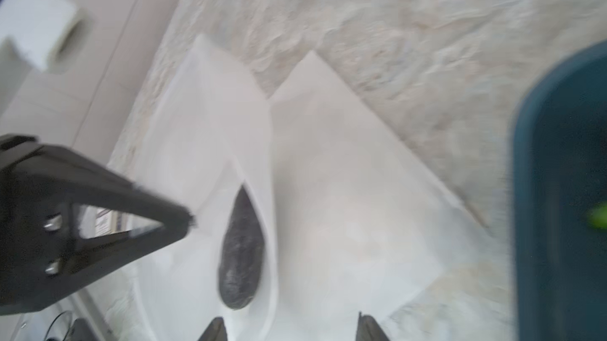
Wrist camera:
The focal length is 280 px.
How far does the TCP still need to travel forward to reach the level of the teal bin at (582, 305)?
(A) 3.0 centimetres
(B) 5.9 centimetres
(B)
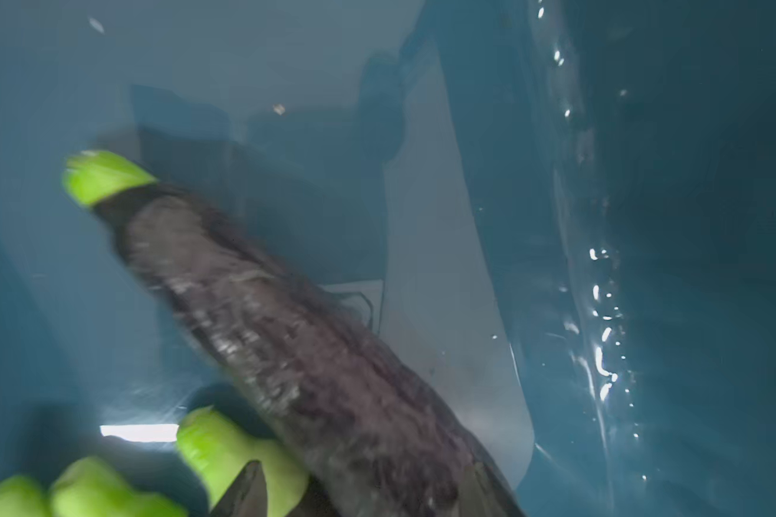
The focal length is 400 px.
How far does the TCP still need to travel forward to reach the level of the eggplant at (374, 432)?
0.9 centimetres
